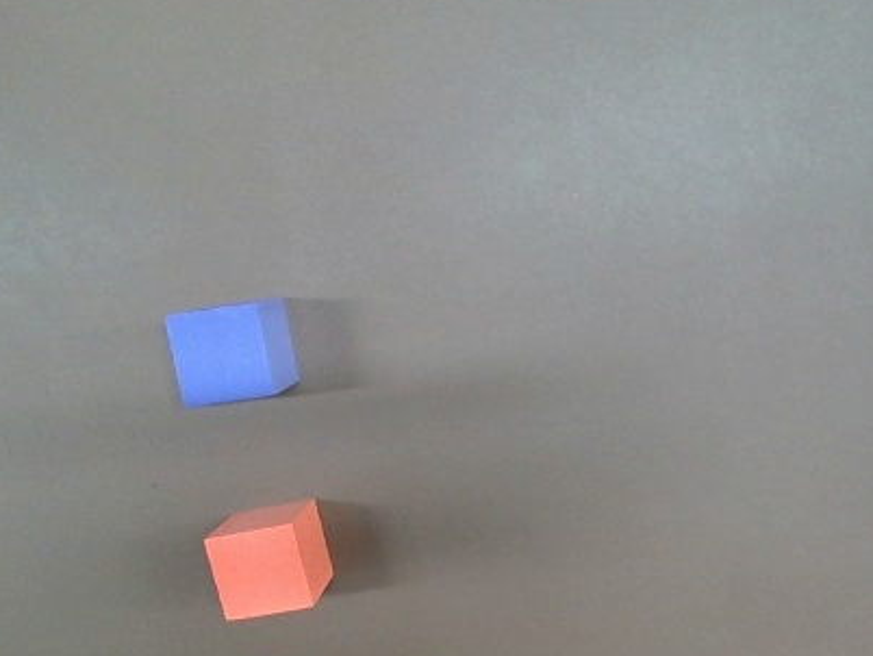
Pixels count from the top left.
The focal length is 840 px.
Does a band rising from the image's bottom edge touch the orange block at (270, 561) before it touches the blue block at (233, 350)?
Yes

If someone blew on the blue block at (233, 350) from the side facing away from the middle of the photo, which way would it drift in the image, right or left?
Right

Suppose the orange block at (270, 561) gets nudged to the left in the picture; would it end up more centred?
No

